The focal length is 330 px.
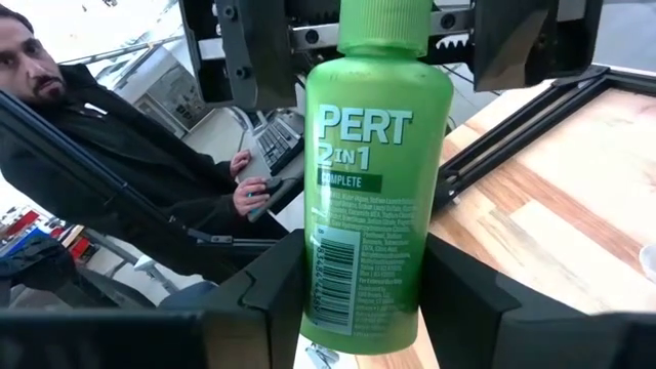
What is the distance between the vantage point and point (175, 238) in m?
0.554

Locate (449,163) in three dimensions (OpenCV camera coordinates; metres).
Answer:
(0.236, -0.046, 0.650)

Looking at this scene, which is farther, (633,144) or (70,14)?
(70,14)

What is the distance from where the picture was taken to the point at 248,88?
0.489 ft

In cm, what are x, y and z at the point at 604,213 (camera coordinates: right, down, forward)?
(35.1, 3.4, 42.0)

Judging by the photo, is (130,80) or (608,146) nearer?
(608,146)

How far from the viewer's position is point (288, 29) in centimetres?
15.3

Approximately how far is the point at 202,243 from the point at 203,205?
0.418 meters

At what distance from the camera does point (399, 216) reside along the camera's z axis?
84 mm

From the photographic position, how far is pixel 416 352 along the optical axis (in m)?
0.451

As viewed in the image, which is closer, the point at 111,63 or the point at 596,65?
the point at 596,65

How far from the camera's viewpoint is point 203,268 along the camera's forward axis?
1.959ft

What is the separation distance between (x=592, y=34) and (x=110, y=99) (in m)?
1.365

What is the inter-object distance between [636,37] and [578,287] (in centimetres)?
221.7

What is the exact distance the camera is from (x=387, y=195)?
82 millimetres

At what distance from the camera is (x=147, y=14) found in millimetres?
4405
